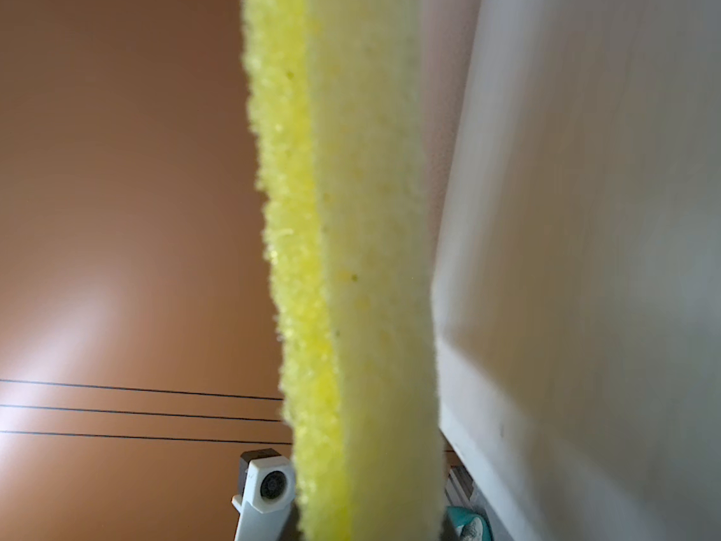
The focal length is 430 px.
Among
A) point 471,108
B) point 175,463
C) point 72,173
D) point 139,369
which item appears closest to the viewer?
point 471,108

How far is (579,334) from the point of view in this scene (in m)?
0.081

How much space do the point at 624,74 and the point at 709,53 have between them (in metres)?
0.016

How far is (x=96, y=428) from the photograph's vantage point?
630 millimetres

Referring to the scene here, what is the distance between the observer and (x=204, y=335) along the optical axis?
0.623 m

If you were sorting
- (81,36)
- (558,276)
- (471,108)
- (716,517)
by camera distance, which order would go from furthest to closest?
1. (81,36)
2. (471,108)
3. (558,276)
4. (716,517)

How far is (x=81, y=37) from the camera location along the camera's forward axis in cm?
48.6

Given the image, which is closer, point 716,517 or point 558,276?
point 716,517

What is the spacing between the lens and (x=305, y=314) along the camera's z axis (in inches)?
2.55

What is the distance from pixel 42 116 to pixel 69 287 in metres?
0.201

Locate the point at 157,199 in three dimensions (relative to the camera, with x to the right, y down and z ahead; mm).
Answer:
(-264, -87, 556)

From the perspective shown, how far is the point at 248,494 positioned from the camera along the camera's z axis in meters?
0.340

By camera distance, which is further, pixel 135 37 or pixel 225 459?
pixel 225 459

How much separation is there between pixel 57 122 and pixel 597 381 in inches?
24.39

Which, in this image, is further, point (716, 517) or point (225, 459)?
point (225, 459)

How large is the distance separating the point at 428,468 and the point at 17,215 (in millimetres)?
636

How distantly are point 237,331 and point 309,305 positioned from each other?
59.8 centimetres

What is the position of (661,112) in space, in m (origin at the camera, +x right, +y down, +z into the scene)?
(0.050, -0.024, 0.068)

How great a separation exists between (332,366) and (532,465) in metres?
0.052

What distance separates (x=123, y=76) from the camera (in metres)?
0.507

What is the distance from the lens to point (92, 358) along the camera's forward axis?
599 mm

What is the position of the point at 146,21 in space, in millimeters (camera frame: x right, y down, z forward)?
(-255, -278, 494)

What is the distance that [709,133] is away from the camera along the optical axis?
6.0cm
